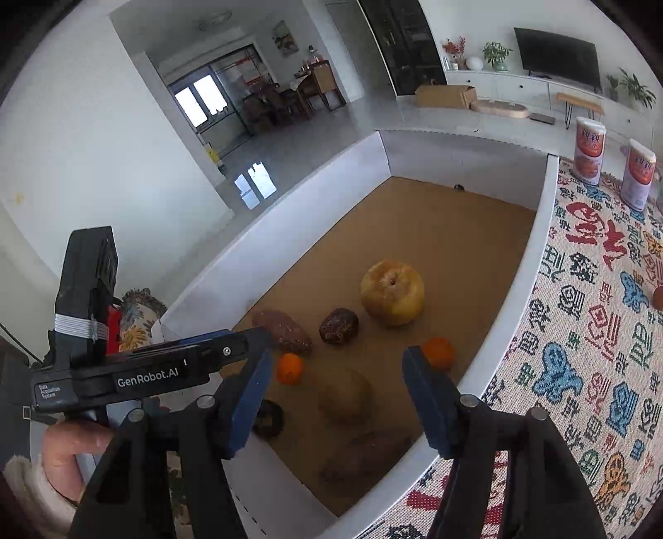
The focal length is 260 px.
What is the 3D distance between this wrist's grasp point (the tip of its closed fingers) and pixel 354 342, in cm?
13.0

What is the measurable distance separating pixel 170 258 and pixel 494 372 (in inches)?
80.77

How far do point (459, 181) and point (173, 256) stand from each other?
194.4 cm

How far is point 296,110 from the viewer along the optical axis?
11.565ft

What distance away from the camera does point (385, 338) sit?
24.5 centimetres

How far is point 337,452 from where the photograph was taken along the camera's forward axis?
0.172 meters

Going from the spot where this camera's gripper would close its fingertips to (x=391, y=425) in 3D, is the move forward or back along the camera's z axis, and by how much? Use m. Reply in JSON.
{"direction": "forward", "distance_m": 0.062}

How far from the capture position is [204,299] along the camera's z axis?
29.2 cm

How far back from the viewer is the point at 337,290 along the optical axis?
0.309 meters

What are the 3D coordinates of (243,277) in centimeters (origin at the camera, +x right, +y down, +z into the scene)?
(-12.0, -1.1, 32.3)

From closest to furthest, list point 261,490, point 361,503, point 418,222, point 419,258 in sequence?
1. point 361,503
2. point 261,490
3. point 419,258
4. point 418,222

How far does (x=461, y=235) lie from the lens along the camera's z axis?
28.9 cm

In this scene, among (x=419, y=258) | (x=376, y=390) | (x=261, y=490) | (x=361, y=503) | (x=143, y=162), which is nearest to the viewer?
(x=361, y=503)

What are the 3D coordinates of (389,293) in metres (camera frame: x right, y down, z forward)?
(0.049, 0.007, 0.224)

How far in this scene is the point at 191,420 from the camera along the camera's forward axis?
0.061 metres

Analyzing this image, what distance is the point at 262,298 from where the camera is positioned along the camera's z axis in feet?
1.144

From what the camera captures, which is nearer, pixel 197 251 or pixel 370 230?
pixel 370 230

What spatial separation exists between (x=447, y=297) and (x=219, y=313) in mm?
280

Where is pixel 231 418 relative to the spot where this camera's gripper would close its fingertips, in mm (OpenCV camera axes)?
(-33, 5, -62)

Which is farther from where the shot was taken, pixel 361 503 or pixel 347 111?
pixel 347 111

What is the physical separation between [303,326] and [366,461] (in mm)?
170

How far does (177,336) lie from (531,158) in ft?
1.663

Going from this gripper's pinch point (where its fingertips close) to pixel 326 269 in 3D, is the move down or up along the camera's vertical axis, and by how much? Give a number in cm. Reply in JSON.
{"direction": "up", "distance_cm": 5.8}

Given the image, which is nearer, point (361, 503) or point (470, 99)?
point (361, 503)

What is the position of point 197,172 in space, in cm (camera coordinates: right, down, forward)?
(-97.8, -80.7, 150.2)

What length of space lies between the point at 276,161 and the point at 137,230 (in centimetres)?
166.4

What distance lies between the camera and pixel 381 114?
95.71 inches
